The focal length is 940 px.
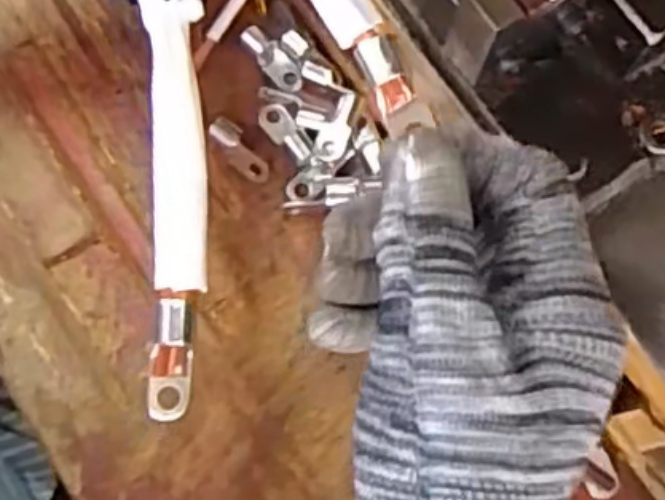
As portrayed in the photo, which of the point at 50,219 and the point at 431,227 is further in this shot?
the point at 50,219

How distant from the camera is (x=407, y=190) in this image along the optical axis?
0.749 feet

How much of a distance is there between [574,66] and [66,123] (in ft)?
0.702

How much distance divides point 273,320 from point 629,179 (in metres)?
0.149

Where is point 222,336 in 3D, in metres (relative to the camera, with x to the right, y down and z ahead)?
(-0.044, 0.033, 0.375)

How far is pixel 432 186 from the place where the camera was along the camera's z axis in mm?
229

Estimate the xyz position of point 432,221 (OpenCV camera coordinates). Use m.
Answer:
(0.024, -0.007, 0.225)

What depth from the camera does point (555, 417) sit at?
0.717 feet

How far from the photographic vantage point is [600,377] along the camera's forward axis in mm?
224

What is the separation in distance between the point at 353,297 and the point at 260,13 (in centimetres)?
18.6

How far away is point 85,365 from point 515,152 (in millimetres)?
205

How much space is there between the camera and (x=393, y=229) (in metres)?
0.227

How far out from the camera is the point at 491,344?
219 millimetres

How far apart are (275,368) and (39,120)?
0.480 feet

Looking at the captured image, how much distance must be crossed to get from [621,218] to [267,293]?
144mm

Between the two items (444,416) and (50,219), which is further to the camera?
(50,219)

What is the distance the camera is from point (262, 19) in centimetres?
40.5

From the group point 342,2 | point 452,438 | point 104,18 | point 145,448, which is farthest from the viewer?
point 104,18

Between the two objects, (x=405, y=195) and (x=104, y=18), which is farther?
(x=104, y=18)

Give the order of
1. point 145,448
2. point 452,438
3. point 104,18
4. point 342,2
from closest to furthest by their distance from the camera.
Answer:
1. point 452,438
2. point 342,2
3. point 145,448
4. point 104,18

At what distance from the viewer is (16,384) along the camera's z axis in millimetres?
366

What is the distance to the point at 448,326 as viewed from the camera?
21.9 centimetres

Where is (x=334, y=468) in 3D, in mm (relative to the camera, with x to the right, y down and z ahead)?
(0, 81, 366)
